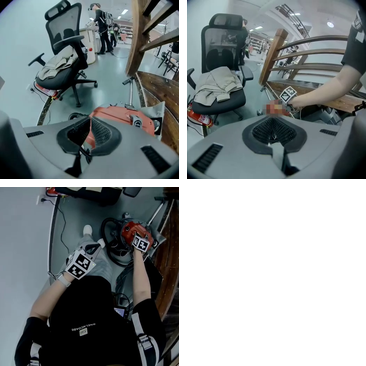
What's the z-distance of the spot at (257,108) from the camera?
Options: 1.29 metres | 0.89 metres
0.89 metres
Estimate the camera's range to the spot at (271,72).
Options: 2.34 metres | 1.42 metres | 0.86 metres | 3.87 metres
2.34 metres
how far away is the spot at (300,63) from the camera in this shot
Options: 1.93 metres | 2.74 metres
1.93 metres
